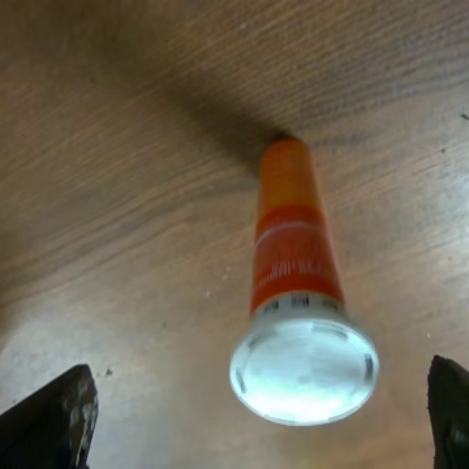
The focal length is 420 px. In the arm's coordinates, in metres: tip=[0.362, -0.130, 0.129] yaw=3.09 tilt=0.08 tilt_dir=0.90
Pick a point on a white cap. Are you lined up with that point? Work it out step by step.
White cap: at (305, 360)
Going straight down, the gripper lands at: (244, 381)
Gap right in the image: about 0.013 m
Gap up in the image: about 0.008 m
Image right, in the arm's axes = (cos(yaw), sin(yaw)) = (cos(3.09), sin(3.09)) = (-0.999, 0.052)
Image up, in the arm's axes = (-sin(yaw), cos(yaw)) = (-0.052, -0.999)
Move = gap right * image right + gap up * image up = 0.013 * (-0.999, 0.052) + 0.008 * (-0.052, -0.999) = (-0.013, -0.007) m
New position = tip + move = (0.362, -0.130) + (-0.013, -0.007) = (0.349, -0.137) m
Length of the move = sqrt((-0.013)^2 + (-0.007)^2) = 0.015 m
Lined up (within 0.02 m)? 0.015 < 0.02, so yes
